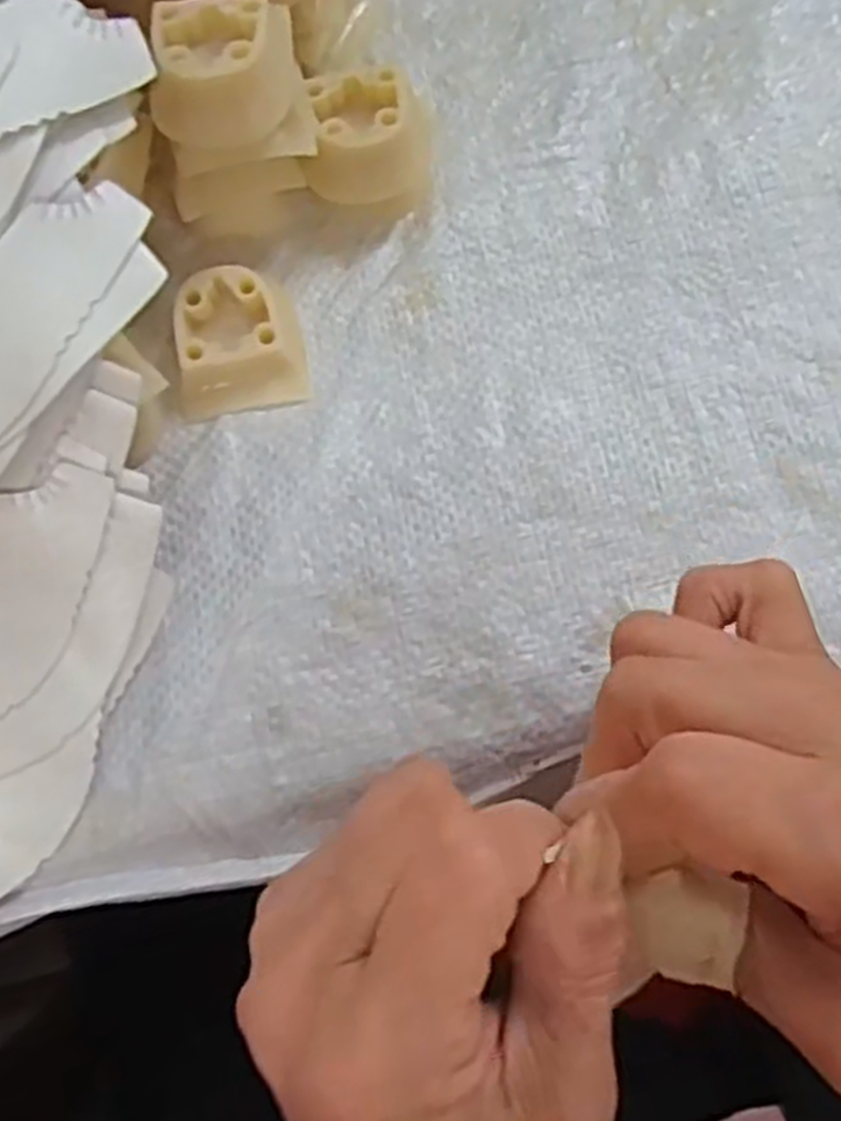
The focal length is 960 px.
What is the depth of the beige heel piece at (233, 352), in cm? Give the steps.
Endpoints: (241, 265), (241, 412)
Real span ≈ 4.4 cm
Apparent span = 412 - 265 = 147 px
Distance from the camera = focal length · real span / apparent span = 960 · 4.4 / 147 = 28.7 cm
